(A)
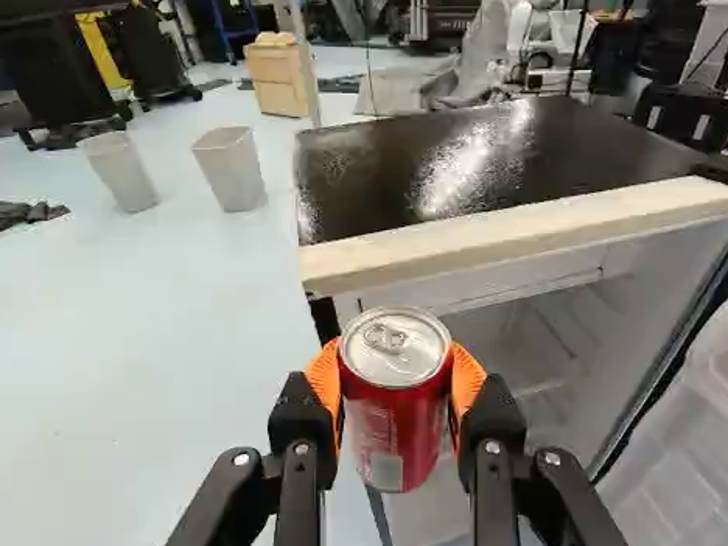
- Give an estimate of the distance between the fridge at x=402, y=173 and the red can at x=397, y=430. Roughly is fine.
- Around 0.3 m.
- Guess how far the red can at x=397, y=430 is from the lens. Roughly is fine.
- Around 0.2 m.
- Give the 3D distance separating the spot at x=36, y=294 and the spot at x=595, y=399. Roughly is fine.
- It's about 2.2 m.
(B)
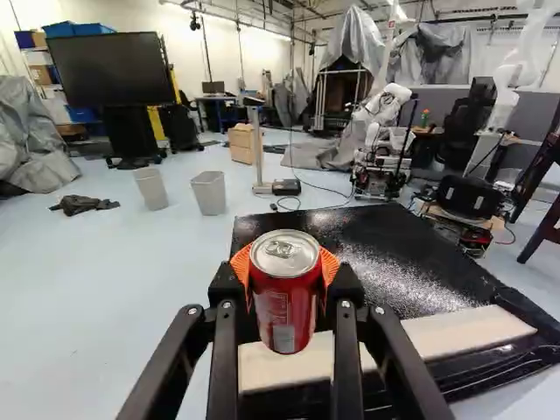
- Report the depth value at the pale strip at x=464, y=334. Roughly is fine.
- 0.3 m, roughly.
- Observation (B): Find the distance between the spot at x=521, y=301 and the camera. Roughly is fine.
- 0.3 m from the camera.
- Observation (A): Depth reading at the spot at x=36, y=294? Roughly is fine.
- It's about 1.8 m away.
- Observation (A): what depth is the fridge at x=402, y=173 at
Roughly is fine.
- Approximately 0.4 m.
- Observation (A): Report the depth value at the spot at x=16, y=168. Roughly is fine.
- Close to 3.3 m.
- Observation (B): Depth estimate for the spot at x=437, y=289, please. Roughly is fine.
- That's 0.3 m.
